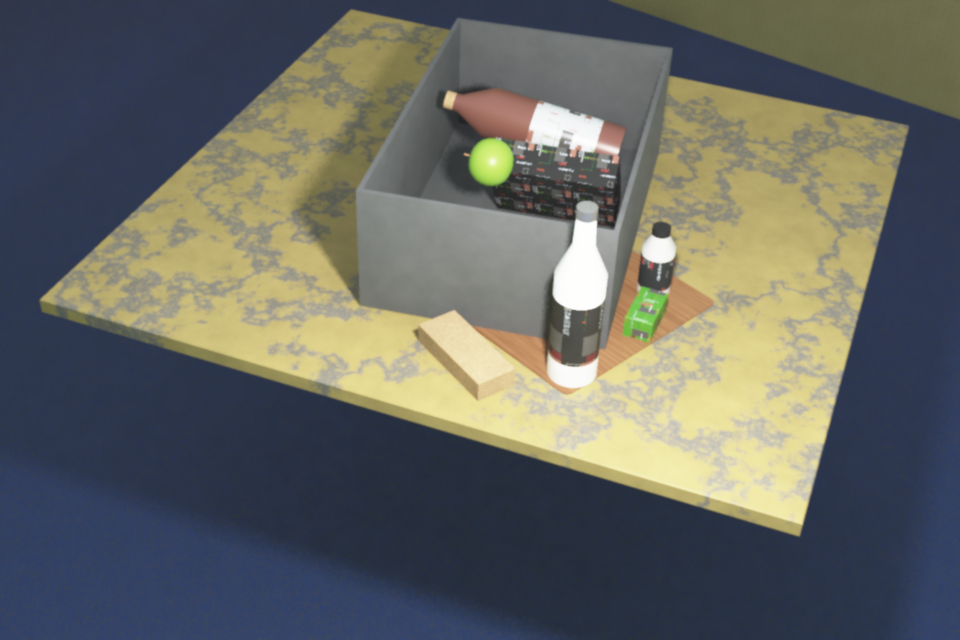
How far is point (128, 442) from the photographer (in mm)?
3030

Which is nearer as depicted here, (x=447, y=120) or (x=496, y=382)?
(x=496, y=382)

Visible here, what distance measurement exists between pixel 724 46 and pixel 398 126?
279.6cm

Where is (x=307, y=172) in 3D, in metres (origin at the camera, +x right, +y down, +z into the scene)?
(-0.317, -0.271, 2.410)

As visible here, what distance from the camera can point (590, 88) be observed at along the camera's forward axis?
2.44 metres

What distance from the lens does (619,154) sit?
8.136 feet

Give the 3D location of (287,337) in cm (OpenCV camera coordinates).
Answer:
(-30.0, 2.7, 204.4)

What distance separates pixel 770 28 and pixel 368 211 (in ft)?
9.66

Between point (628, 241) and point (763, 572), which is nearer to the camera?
point (628, 241)

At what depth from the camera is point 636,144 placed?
8.154 feet

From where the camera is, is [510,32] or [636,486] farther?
[510,32]

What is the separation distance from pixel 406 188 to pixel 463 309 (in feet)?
0.96

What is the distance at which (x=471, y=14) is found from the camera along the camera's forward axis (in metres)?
4.78

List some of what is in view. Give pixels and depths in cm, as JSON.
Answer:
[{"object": "bottle", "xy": [577, 305], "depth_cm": 187.1}]

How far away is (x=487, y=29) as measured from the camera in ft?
7.92

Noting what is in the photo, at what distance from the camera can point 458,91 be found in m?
2.50

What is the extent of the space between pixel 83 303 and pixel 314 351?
1.289 feet

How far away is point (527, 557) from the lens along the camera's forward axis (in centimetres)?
279.8
